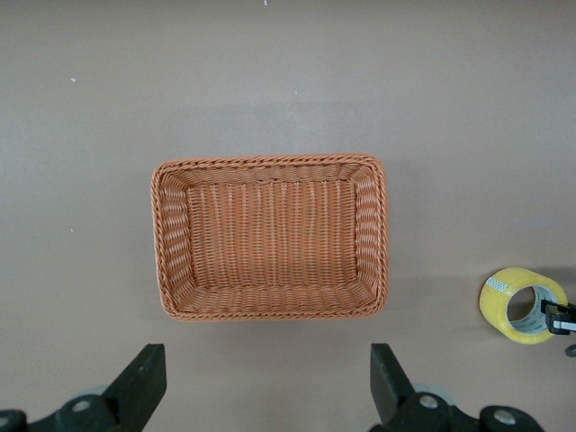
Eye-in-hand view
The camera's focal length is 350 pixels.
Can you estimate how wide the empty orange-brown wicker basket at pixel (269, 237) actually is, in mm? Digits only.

240

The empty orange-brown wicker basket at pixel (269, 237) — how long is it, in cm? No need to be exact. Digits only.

34

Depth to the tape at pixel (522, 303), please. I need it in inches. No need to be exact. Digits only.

23

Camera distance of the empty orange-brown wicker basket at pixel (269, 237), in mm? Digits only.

570

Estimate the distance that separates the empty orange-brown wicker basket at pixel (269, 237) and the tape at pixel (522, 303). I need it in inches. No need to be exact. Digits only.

17

